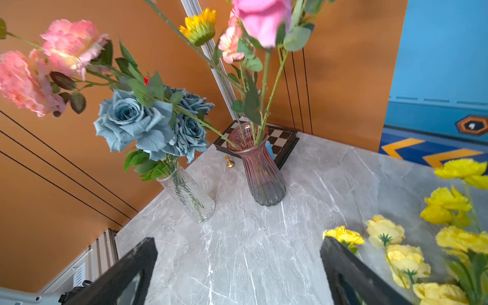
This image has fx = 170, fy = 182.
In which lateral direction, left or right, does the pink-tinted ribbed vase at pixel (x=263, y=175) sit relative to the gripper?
Right, judging by the image.

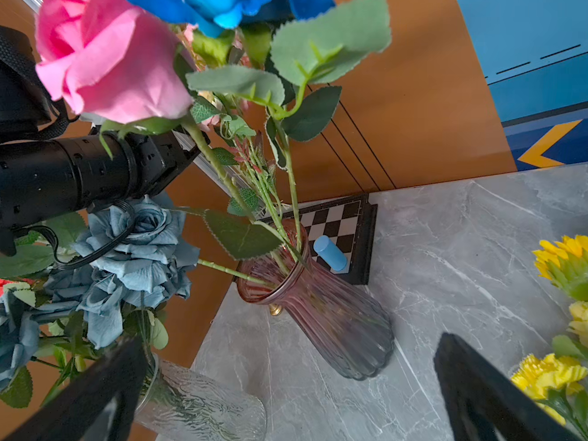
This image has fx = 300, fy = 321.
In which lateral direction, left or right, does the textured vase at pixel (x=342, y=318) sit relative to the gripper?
Right, judging by the image.

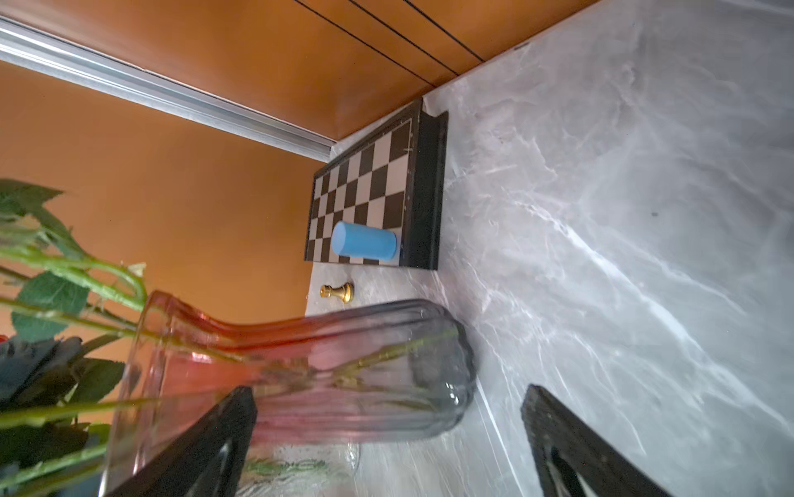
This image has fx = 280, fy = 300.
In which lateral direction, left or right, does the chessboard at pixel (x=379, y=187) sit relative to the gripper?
Left, judging by the image.

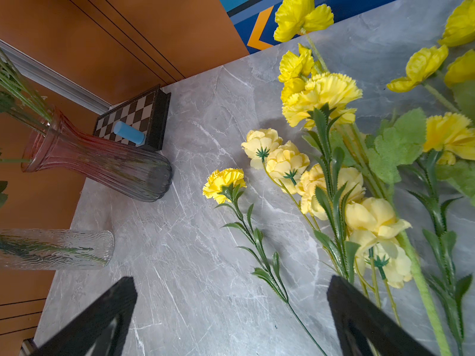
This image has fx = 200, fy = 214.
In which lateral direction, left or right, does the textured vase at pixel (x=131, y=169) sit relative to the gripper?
Left, judging by the image.

